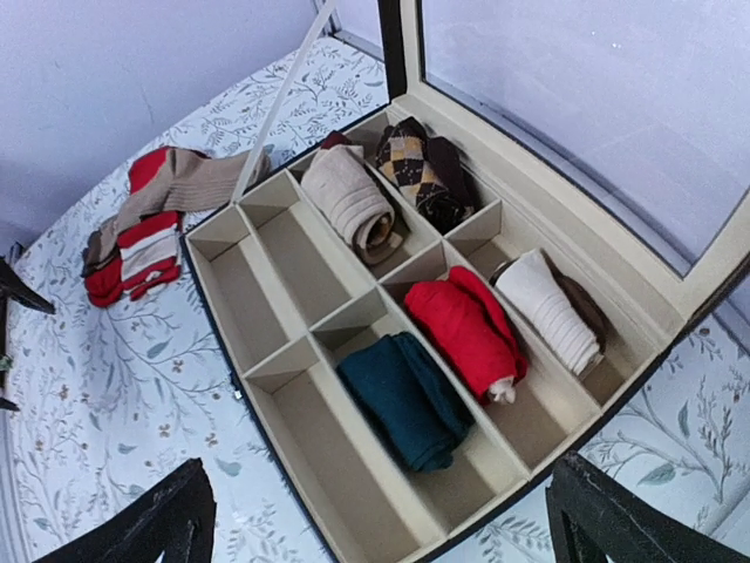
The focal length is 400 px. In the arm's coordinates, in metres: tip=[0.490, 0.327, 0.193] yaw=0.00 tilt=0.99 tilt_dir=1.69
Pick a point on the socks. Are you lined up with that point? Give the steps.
Socks: at (404, 399)
Where the gripper would land if lowered straight down: (433, 489)
Error right in the image ~ -0.010 m
Error up in the image ~ 0.055 m
Image right, in the arm's axes = (cos(yaw), sin(yaw)) = (cos(0.00), sin(0.00)) = (1.000, 0.000)
Image up, in the arm's axes = (-sin(yaw), cos(yaw)) = (0.000, 1.000)
Move = error right * image right + error up * image up = -0.010 * (1.000, 0.000) + 0.055 * (0.000, 1.000) = (-0.010, 0.055) m
New position = tip + move = (0.490, 0.327) + (-0.010, 0.055) = (0.480, 0.382) m
Length of the move = sqrt((-0.010)**2 + 0.055**2) = 0.056 m
Lined up (within 0.02 m)? 0.056 >= 0.02, so no
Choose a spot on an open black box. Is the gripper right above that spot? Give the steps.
Open black box: at (293, 469)
Where the gripper would land if lowered straight down: (433, 489)
Error right in the image ~ -0.083 m
Error up in the image ~ 0.013 m
Image right, in the arm's axes = (cos(yaw), sin(yaw)) = (cos(0.00), sin(0.00)) = (1.000, 0.000)
Image up, in the arm's axes = (-sin(yaw), cos(yaw)) = (0.000, 1.000)
Move = error right * image right + error up * image up = -0.083 * (1.000, 0.000) + 0.013 * (0.000, 1.000) = (-0.083, 0.013) m
New position = tip + move = (0.490, 0.327) + (-0.083, 0.013) = (0.407, 0.340) m
Length of the move = sqrt((-0.083)**2 + 0.013**2) = 0.084 m
Lined up (within 0.02 m)? 0.084 >= 0.02, so no
